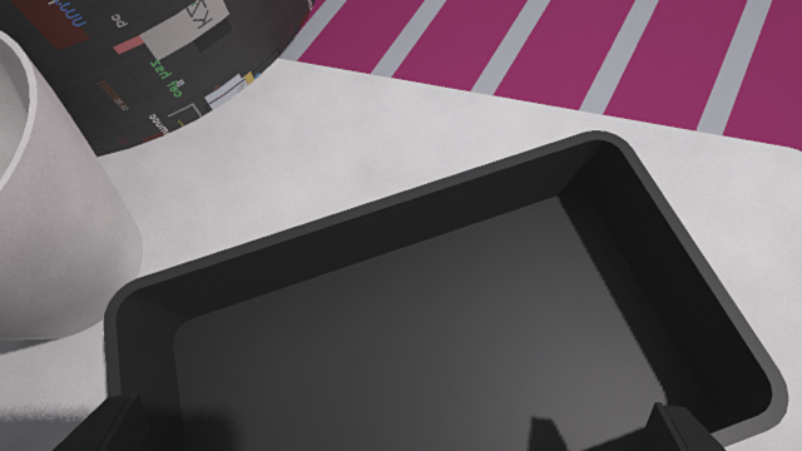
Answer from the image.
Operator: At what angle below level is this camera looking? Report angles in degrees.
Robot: 64 deg
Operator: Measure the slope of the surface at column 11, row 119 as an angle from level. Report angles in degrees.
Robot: 78 deg
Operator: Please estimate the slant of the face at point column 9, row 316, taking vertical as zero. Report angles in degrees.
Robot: 12 deg
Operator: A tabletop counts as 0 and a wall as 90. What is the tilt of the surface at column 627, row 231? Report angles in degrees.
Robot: 90 deg
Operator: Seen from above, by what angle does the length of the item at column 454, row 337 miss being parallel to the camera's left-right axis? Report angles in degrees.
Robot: 18 deg
